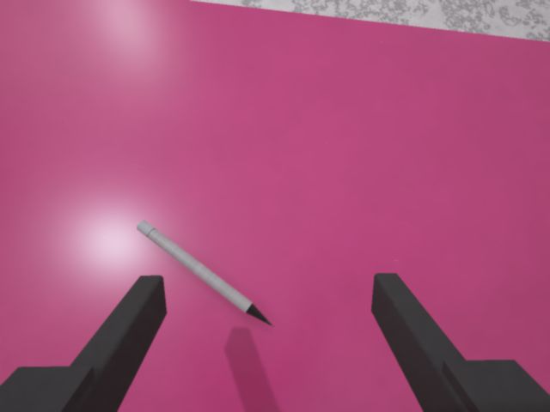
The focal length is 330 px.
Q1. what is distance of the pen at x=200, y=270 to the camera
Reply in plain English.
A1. The distance from the camera to the pen at x=200, y=270 comes out to 9.8 inches.

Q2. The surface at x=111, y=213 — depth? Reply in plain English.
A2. The camera is separated from the surface at x=111, y=213 by 10.5 inches.

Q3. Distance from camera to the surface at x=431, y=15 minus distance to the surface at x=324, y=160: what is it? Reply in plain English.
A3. From the viewpoint, the surface at x=431, y=15 is farther than the surface at x=324, y=160 by approximately 40.8 inches.

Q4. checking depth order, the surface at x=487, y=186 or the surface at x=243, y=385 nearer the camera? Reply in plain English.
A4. Comparing the surface at x=487, y=186 and the surface at x=243, y=385, the smaller distance from the camera belongs to the surface at x=243, y=385.

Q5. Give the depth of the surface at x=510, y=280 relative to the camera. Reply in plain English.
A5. From the viewpoint of this photo, the surface at x=510, y=280 is 10.8 inches away.

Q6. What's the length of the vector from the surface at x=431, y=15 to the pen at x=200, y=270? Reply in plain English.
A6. The surface at x=431, y=15 and the pen at x=200, y=270 sit about 60.1 inches from each other.

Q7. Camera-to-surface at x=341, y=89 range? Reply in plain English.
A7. The surface at x=341, y=89 appears at a camera distance of 12.9 inches.

